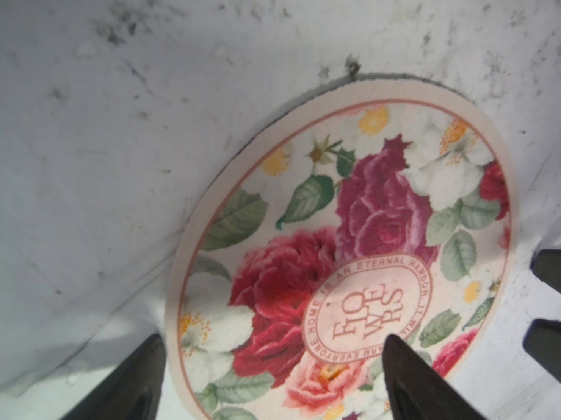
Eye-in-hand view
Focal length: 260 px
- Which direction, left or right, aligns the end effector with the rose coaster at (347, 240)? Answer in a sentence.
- Measured against the claw, the rose coaster at (347, 240) lies right.
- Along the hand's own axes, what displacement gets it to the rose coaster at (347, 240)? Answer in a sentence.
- Using the gripper's own axes, the move from the fingertips to the rose coaster at (347, 240) is 2.9cm right, 2.8cm up and 2.6cm forward.
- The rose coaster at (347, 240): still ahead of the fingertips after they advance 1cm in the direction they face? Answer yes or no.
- yes
